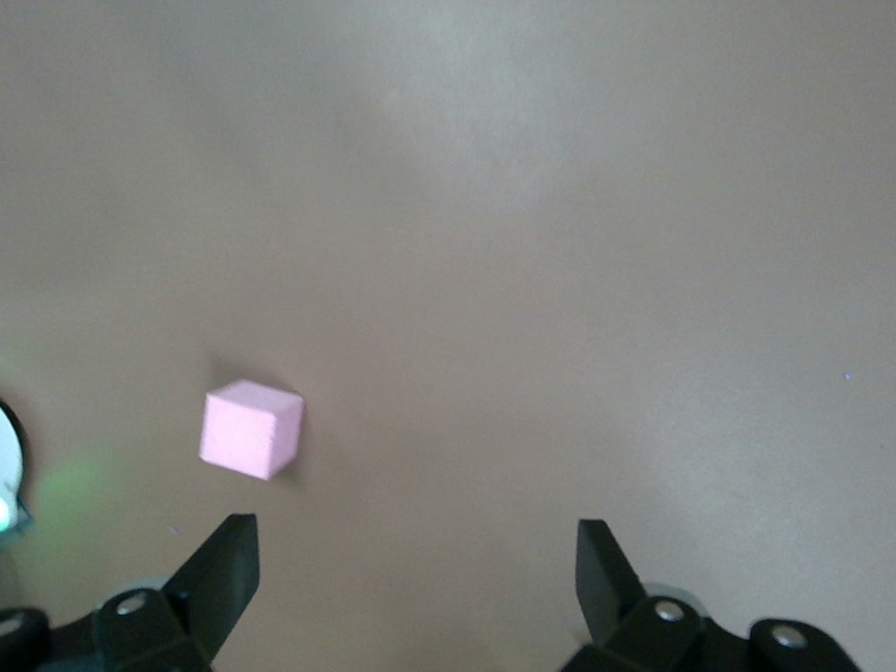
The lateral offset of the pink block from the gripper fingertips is 15.7 cm left.
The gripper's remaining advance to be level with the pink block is 28.8 cm.
